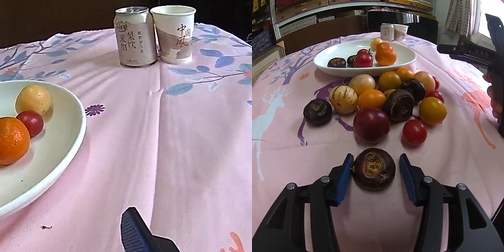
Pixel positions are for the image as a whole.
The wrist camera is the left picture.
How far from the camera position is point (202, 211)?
7.56 inches

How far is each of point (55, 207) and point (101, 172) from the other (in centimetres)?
5.2

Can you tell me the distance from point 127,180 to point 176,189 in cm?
4.3

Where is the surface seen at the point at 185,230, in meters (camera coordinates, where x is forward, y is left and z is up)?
(0.181, -0.045, -0.070)

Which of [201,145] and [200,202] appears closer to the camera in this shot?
[200,202]

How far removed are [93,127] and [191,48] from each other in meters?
0.236

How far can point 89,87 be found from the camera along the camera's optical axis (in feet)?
1.301

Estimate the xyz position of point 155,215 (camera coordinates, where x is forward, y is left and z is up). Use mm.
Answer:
(195, -23, -64)

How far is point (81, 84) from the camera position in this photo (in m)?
0.406

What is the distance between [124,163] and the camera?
0.249 meters

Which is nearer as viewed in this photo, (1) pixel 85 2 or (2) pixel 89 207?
(2) pixel 89 207

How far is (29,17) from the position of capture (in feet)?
3.698

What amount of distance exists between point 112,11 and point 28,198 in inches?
43.42

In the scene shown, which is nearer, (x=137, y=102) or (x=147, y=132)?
(x=147, y=132)

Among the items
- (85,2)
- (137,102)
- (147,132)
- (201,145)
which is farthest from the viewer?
(85,2)

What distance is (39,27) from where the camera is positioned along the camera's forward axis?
1.149 metres

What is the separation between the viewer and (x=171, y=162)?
24.1 centimetres

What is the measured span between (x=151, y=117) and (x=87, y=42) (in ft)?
1.077

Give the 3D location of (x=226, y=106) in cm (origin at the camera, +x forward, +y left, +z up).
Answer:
(30.1, -11.6, 2.2)

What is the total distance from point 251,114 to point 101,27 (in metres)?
1.006

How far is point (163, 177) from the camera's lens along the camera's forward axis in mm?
227

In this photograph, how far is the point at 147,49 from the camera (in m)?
0.431

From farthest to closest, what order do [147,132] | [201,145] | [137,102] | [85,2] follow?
[85,2] > [137,102] > [147,132] > [201,145]
